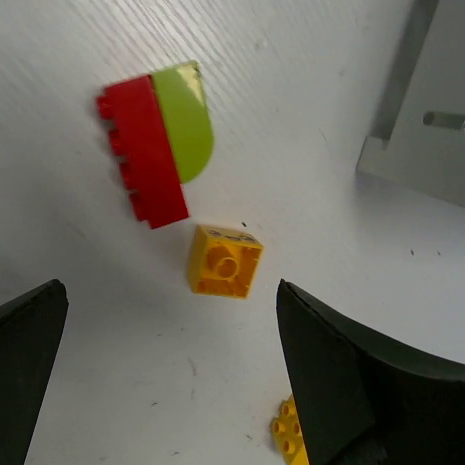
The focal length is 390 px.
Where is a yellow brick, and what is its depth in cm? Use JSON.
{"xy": [225, 255], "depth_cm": 20.0}
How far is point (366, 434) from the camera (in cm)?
7.6
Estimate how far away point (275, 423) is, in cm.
28.5
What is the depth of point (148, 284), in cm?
22.5
